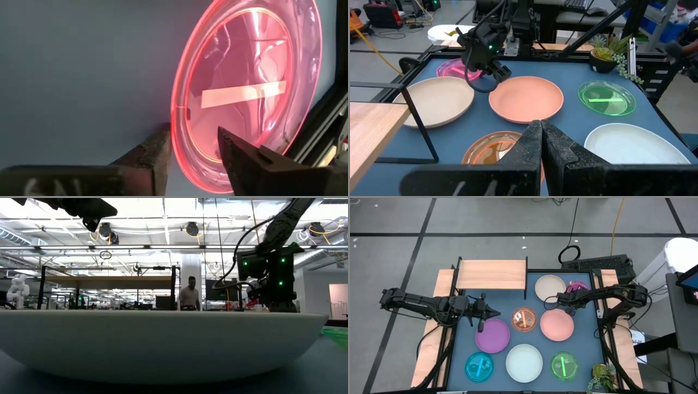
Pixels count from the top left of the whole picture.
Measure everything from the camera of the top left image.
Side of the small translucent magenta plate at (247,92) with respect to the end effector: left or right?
Right

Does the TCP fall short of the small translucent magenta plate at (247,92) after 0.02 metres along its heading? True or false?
True

